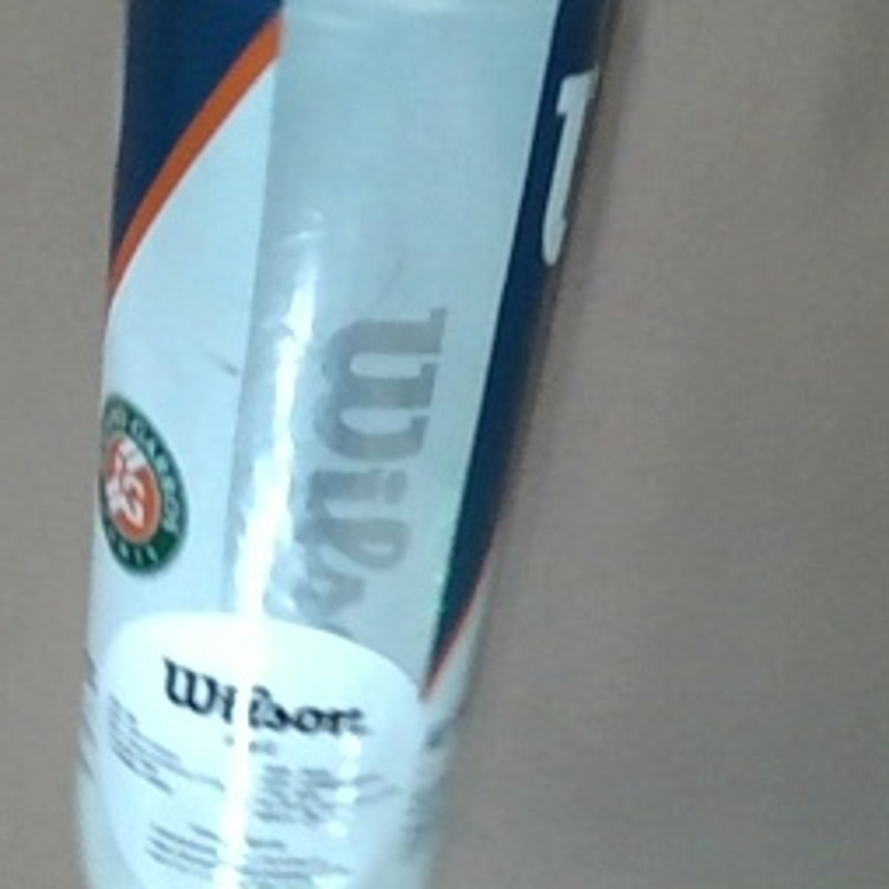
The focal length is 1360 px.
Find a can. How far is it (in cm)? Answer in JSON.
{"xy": [365, 29], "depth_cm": 17.5}
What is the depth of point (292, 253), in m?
0.189
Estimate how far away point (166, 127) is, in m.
0.191
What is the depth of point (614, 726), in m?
0.308
